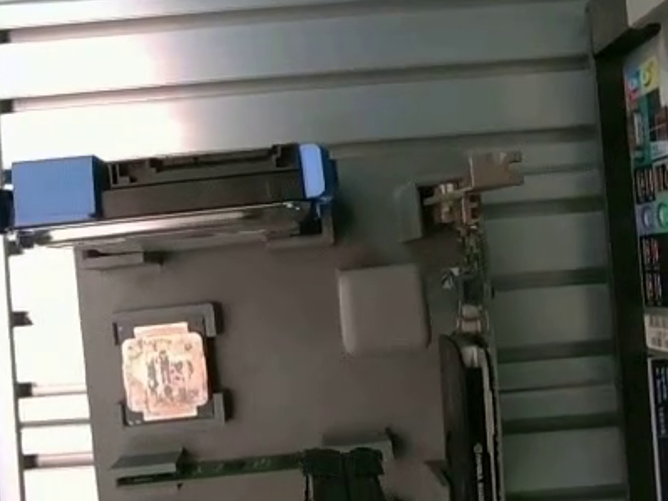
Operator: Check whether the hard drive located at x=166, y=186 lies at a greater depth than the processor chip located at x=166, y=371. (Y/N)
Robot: N
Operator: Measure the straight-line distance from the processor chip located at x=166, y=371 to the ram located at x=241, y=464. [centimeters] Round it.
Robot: about 6cm
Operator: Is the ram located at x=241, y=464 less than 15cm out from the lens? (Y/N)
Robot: N
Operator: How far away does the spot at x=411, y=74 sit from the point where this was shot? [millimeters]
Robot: about 371mm
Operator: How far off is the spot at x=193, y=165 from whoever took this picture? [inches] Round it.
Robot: about 8in
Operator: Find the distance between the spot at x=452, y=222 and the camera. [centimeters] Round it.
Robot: about 31cm
